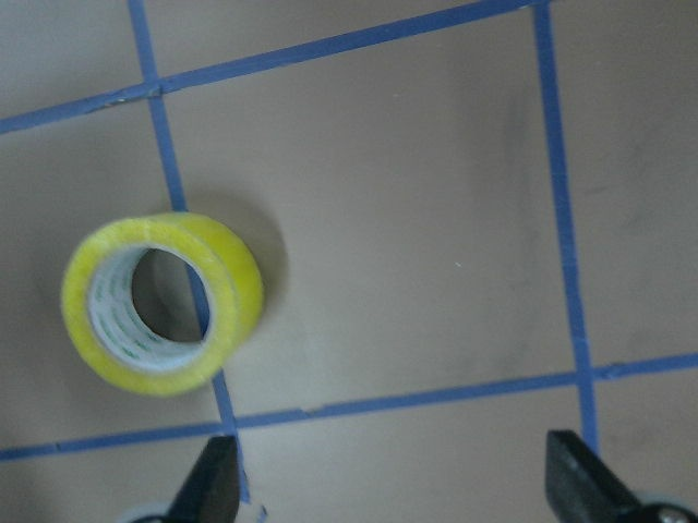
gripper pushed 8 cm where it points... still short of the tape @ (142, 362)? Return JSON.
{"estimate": true}
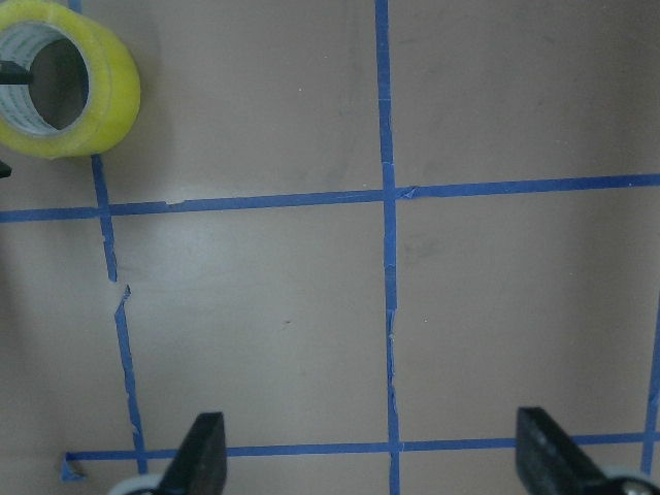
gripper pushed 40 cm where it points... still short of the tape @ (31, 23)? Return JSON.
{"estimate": false}
